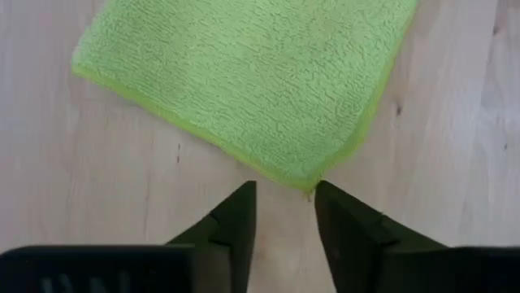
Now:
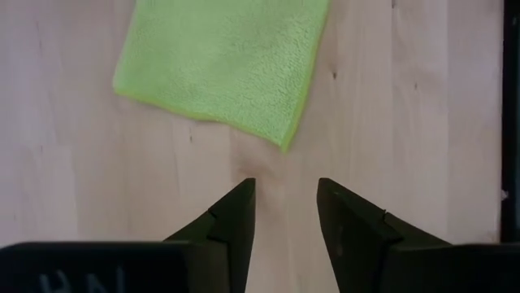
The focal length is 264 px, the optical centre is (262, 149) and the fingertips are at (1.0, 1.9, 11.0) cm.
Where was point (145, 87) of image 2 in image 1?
[124, 72]
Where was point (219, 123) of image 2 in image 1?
[223, 147]
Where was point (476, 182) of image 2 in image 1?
out of view
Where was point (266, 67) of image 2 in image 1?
[311, 79]
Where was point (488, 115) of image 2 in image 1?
out of view
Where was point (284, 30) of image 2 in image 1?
[347, 30]
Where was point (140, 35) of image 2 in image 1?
out of view
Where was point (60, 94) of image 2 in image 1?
out of view
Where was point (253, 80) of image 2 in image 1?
[289, 93]
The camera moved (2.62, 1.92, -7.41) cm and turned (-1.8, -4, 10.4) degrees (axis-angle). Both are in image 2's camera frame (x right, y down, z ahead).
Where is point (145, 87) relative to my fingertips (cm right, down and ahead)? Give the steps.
In image 1: (124, 72)
Lens distortion: small
Without the rotation = (124, 72) rotated by (1.8, 4, -10.4) degrees = (134, 90)
Disparity in x = 134 - 145 = -11 px
Pixels from centre = 134 - 262 = -128 px
Depth = (focal length · move right - pixels from centre · move ahead) / disparity = (264 · 2.62 - (-128) · (-7.41)) / (-11) = (691.68 - 948.48) / (-11) = -256.8 / (-11) = 23.3 cm
Right of the camera = (x - centre x) · depth / focal length = (145 - 262) · 23.3 / 264 = -10.3 cm
Down from the camera = (y - centre y) · depth / focal length = (87 - 149) · 23.3 / 264 = -5.5 cm
From the fingertips = (right, down, depth) - fingertips = (-10.3, -5.5, 23.3) - (1.0, 1.9, 11.0) = (-11.3, -7.4, 12.3) cm
If I closed now, would that point be between the fingertips? no
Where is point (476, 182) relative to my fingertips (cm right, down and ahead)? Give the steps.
In image 1: out of view, so can't triangulate
Depth ≈ 22.4 cm
Right of the camera ≈ 18.5 cm
Down from the camera ≈ 2.8 cm
From the fingertips = (right, down, depth) - fingertips = (18.5, 2.8, 22.4) - (1.0, 1.9, 11.0) = (17.5, 0.9, 11.4) cm
If I closed now, would that point be between the fingertips? no
